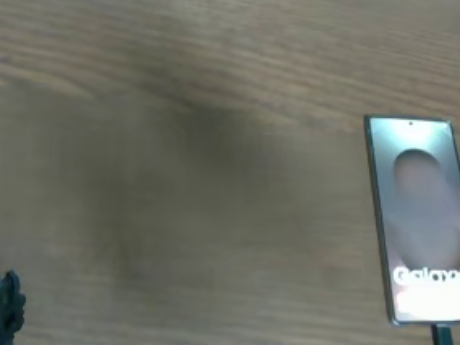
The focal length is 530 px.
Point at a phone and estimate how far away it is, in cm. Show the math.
Pixel: (426, 234)
Edge pixels: (412, 119), (440, 323)
Apparent span = sqrt((440 - 412)**2 + (323 - 119)**2) = 206 px
Actual span ~ 15.9 cm
Distance = focal length * actual span / apparent span = 530 * 15.9 / 206 = 40.9 cm
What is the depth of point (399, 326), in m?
0.369
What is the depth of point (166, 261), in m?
0.352
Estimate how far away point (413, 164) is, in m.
0.424
